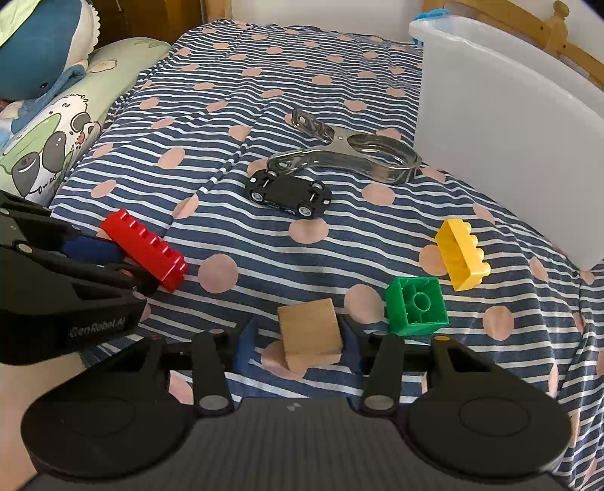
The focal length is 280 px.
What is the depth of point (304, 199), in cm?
19.6
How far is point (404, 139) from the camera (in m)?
0.257
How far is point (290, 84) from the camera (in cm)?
30.9
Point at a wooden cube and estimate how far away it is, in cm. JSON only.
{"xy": [309, 332], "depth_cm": 13.0}
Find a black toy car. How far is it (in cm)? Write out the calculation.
Pixel: (288, 193)
Edge pixels: (245, 184), (328, 204)
Size in the image = √((328 − 245)² + (204 − 184)²) = 85 px
Actual size ≈ 6.4 cm
Depth = focal length × actual size / size in the image = 280 × 6.4 / 85 = 21.1 cm
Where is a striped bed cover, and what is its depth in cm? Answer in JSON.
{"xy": [264, 98], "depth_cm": 29.2}
